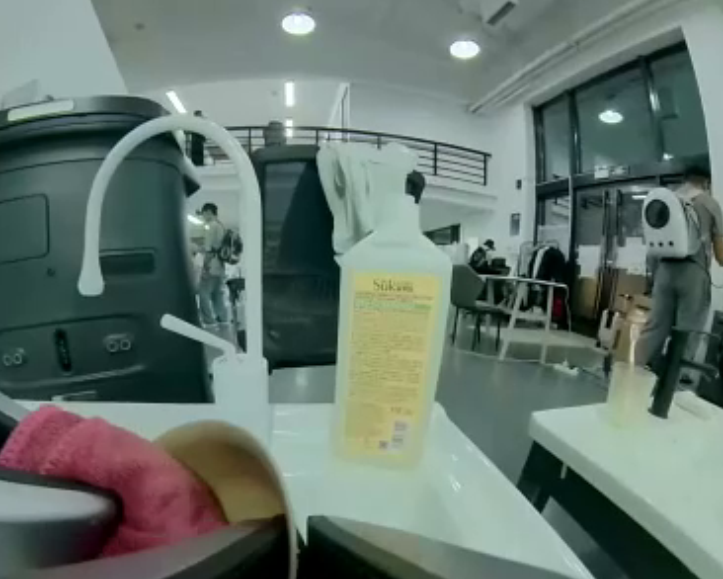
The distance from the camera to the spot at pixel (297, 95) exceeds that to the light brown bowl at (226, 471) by 5.340 meters.
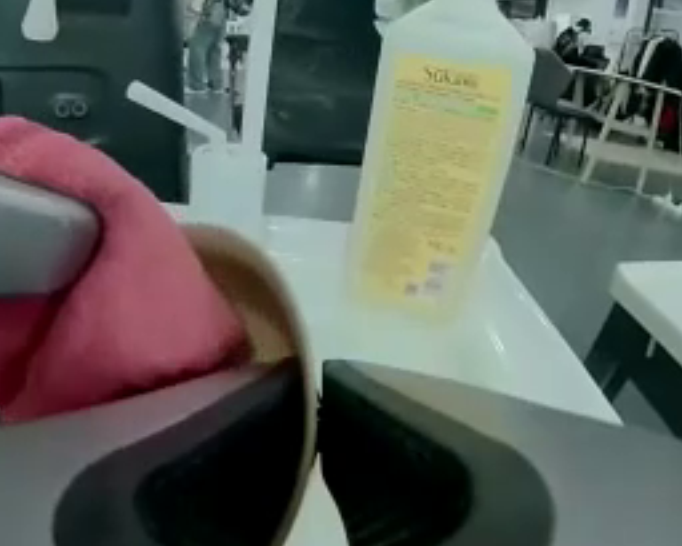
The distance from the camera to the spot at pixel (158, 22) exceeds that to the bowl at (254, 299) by 0.370 meters.
